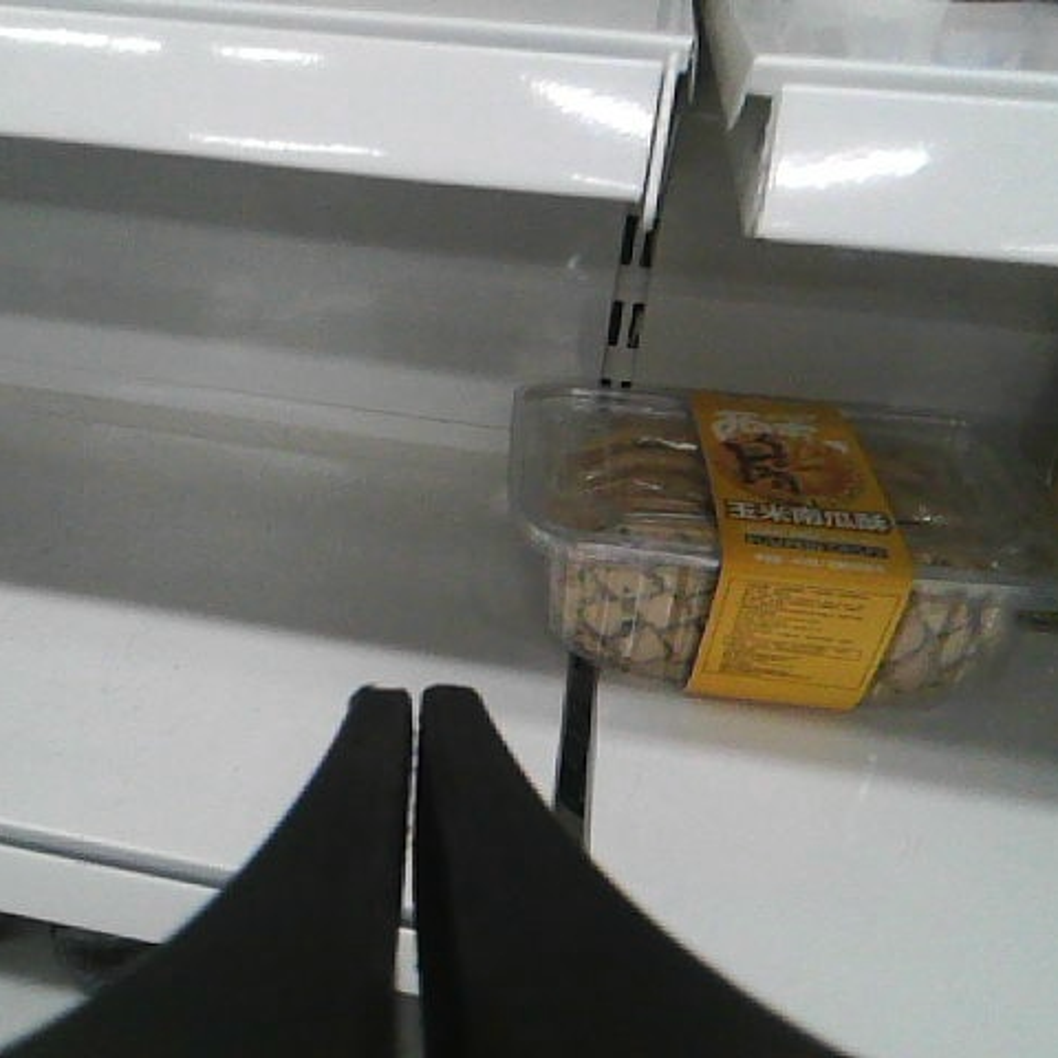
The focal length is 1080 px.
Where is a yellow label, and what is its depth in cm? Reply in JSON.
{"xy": [818, 567], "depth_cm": 42.9}
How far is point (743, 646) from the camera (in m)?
0.460
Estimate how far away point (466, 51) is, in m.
0.232
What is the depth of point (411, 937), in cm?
10.4
